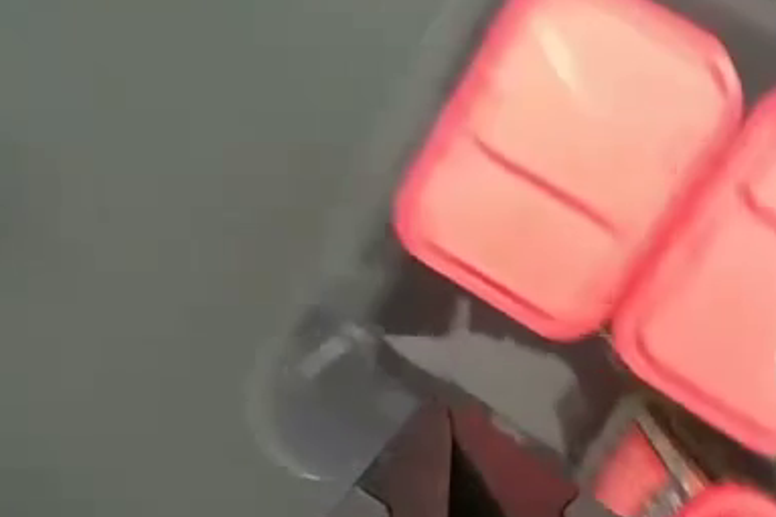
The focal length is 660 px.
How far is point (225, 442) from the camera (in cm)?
25.1
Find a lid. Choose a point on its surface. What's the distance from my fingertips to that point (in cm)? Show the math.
Where the fingertips would meet: pixel (453, 427), depth ≈ 10.9 cm
Lid: pixel (590, 118), depth ≈ 13.1 cm
Ahead = object depth − fingertip depth = 13.1 − 10.9 = 2.2 cm
Right of the fingertips ≈ 3.0 cm
Down from the fingertips ≈ -5.8 cm
Distance = √(ahead² + right² + down²) = √(2.2² + 3.0² + (-5.8)²) = 6.9 cm
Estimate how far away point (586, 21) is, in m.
0.128
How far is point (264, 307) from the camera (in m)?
0.240
